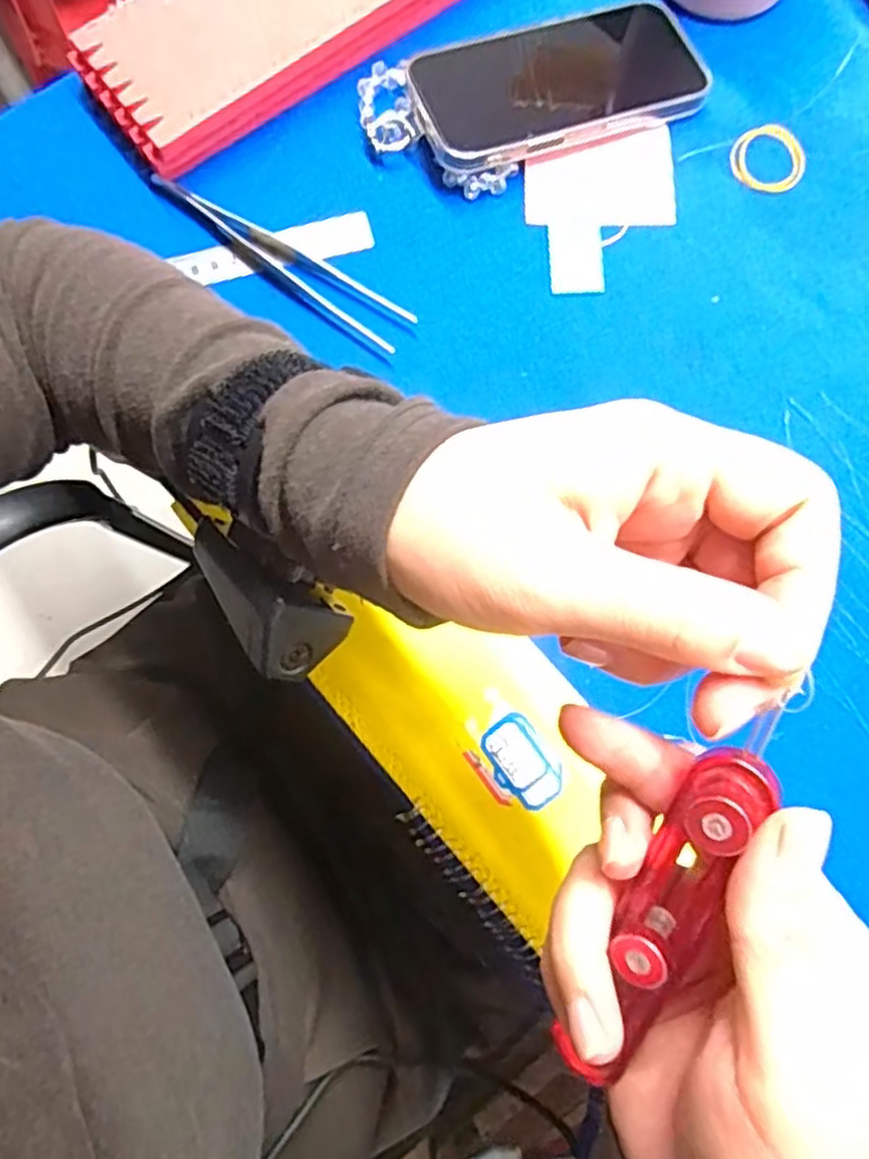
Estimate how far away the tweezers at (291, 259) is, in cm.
37.0
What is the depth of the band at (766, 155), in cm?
38.0
